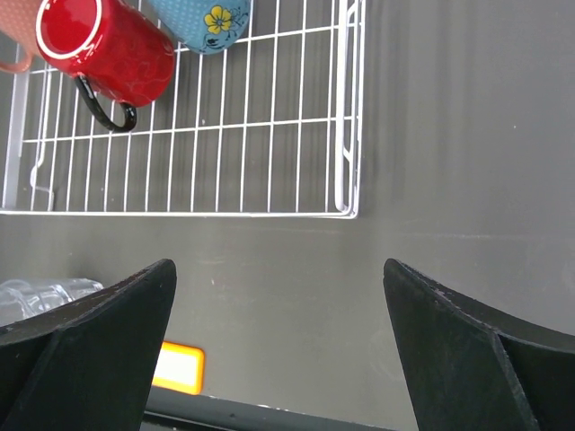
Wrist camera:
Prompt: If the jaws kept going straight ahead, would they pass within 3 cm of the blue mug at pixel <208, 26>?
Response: Nope

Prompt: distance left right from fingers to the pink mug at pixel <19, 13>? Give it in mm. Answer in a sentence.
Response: For the fingers to line up with the pink mug at pixel <19, 13>, the hand should shift 239 mm to the left.

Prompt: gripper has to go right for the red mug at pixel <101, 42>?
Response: Nope

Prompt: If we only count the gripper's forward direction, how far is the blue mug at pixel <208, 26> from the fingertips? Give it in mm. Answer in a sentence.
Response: In the pointing direction, the distance still to close between the jaws and the blue mug at pixel <208, 26> is 250 mm.

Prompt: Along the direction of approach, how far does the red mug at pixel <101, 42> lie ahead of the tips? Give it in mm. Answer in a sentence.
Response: The forward distance from the fingertips along the gripper's pointing direction to the red mug at pixel <101, 42> is 212 mm.

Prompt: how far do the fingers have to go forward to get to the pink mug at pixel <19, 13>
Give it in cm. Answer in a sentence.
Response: In the pointing direction, the distance still to close between the jaws and the pink mug at pixel <19, 13> is 26.7 cm.

